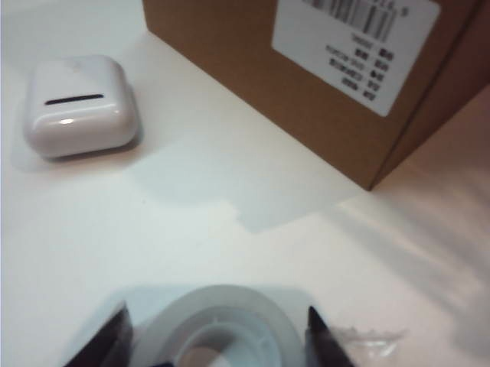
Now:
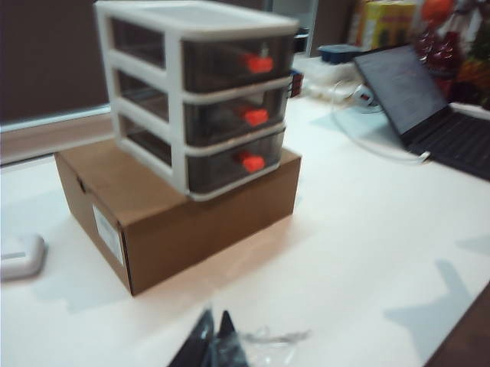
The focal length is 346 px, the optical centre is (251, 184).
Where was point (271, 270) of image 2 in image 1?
out of view
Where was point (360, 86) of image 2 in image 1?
out of view
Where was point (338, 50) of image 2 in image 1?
out of view
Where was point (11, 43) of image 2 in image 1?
out of view
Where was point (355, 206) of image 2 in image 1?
out of view
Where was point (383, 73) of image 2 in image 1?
out of view
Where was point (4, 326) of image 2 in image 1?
[105, 270]
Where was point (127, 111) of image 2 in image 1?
out of view
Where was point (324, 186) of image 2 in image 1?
out of view
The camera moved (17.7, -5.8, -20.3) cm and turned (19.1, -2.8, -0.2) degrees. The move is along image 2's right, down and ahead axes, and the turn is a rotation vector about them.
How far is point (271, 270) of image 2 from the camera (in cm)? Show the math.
Same point in image 1: out of view, so can't triangulate
Estimated depth ~ 38.9 cm
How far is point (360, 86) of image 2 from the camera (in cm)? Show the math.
Same point in image 1: out of view, so can't triangulate
Estimated depth ~ 88.2 cm
